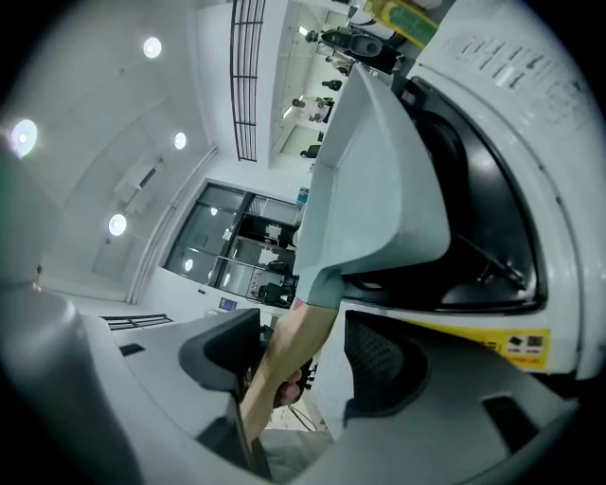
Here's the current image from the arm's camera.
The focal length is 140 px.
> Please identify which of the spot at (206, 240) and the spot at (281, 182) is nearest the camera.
spot at (206, 240)
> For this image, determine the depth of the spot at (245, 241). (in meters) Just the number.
4.29
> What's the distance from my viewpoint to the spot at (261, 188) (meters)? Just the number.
4.64
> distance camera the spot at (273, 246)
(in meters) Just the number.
4.38
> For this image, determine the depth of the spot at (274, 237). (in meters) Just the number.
4.52
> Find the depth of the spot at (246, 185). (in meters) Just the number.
4.56
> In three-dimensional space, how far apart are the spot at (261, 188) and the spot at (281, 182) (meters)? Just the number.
0.74
